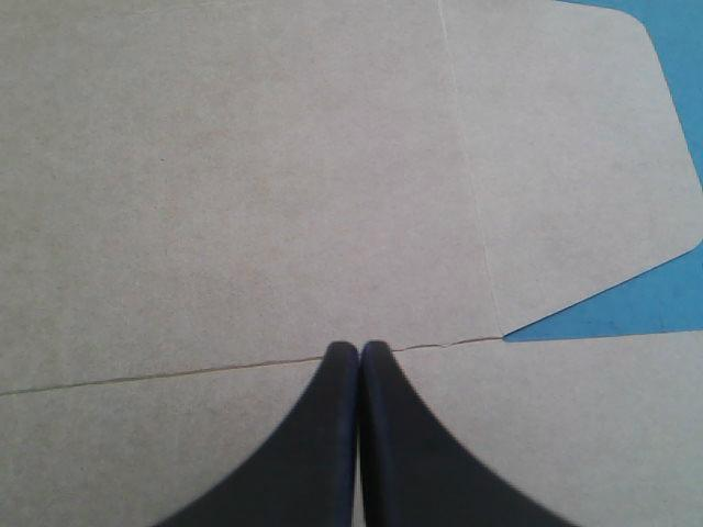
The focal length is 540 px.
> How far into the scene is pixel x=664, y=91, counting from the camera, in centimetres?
From the viewpoint of this photo, pixel x=664, y=91 is 25.8 cm away.
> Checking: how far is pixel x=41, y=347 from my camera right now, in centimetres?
From the lens, pixel x=41, y=347 is about 22.4 cm away.
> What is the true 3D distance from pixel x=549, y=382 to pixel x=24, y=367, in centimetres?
distance from pixel x=549, y=382 to pixel x=24, y=367 is roughly 20.9 cm
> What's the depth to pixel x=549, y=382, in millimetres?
In this image, the depth of pixel x=549, y=382 is roughly 212 mm.
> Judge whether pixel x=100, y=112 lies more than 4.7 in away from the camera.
Yes.
